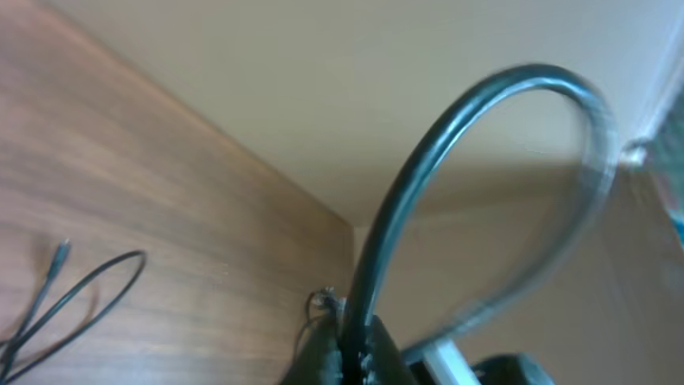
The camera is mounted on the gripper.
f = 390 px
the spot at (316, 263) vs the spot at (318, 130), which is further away The spot at (316, 263)
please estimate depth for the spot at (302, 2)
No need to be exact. 19 inches
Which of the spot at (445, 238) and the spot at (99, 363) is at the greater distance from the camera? The spot at (445, 238)
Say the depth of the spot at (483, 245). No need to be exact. 38 inches
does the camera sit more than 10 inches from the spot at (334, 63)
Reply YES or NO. YES
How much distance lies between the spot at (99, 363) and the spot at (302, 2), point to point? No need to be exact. 19 inches
